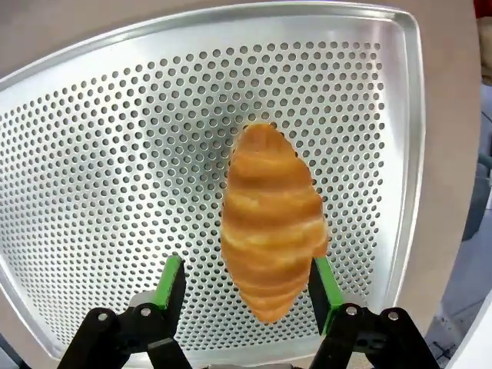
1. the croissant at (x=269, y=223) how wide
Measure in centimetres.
Close to 6.3 centimetres.
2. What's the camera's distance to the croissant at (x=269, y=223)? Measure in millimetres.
It's about 149 millimetres away.
